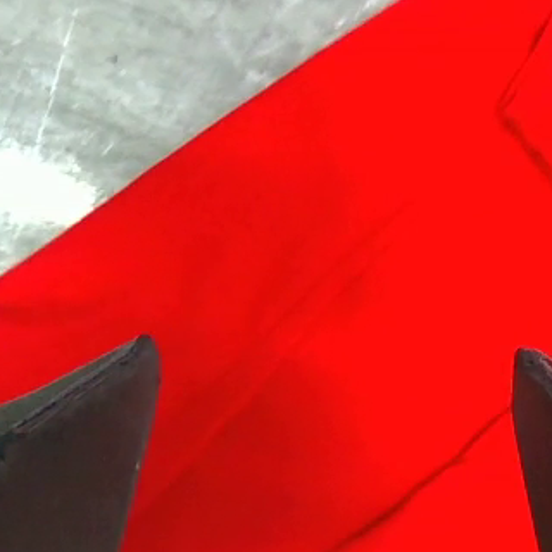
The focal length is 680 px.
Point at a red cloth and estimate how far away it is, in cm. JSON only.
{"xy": [340, 263], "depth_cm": 31.3}
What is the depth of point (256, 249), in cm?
29.4
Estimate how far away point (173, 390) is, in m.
0.278
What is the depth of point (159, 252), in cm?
27.6
